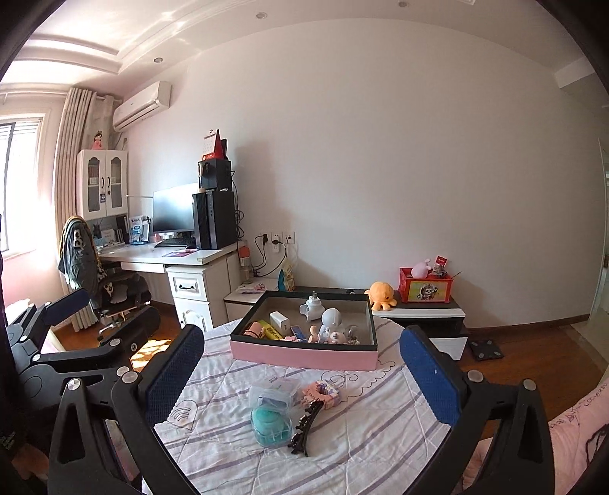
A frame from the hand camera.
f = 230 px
what is distance between the pink box near <305, 356> and the black clip near <306, 428>
a: 0.5 ft b: 0.2 ft c: 0.3 ft
Answer: a
Is the pink box near <305, 356> at a shallower depth than the black clip near <306, 428>?
a: No b: Yes
Answer: a
Could you tell me how far apart point <171, 313> and point <128, 371> really are?
a: 35.6 ft b: 7.7 ft c: 21.4 ft d: 12.9 ft
Answer: b
As seen in the photo, which lies farther from the camera: point <284, 393> or point <171, 313>?
a: point <171, 313> b: point <284, 393>
Answer: a
Say which is nearer to the lens: point <480, 307> or point <174, 154>.
a: point <174, 154> b: point <480, 307>
Answer: b
Report the depth value at point <128, 371>.
a: 0.5 ft b: 0.2 ft c: 0.1 ft d: 1.0 ft
Answer: b
Depth to point <404, 262>, please.
a: 4.9 ft b: 10.2 ft
Answer: a
the depth at point <477, 332>?
a: 3.1 ft b: 4.7 ft
Answer: b
